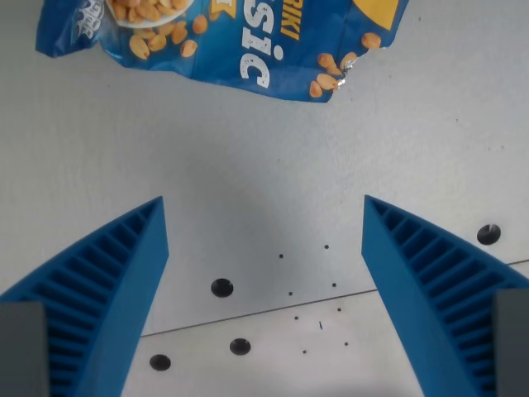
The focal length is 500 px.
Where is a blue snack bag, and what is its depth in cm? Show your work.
Position in the image: (293, 50)
Edges: (38, 50), (366, 50)
Size in the image = 366 - 38 = 328 px
Real size: about 18.9 cm
Depth = focal length * real size / size in the image = 500 * 18.9 / 328 = 28.8 cm
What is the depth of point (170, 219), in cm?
37.2
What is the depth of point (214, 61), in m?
0.314
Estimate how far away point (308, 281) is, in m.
0.397
